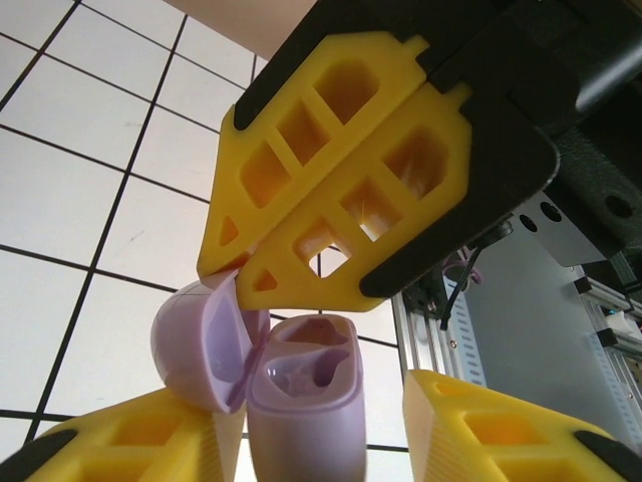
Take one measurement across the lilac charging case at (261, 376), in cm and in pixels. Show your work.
True size ≈ 3.6 cm
Edge pixels: (161, 376), (361, 376)
Apparent size = 361 - 161 = 200 px
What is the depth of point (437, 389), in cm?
7.9
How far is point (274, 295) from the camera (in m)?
0.08
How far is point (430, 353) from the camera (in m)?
0.45
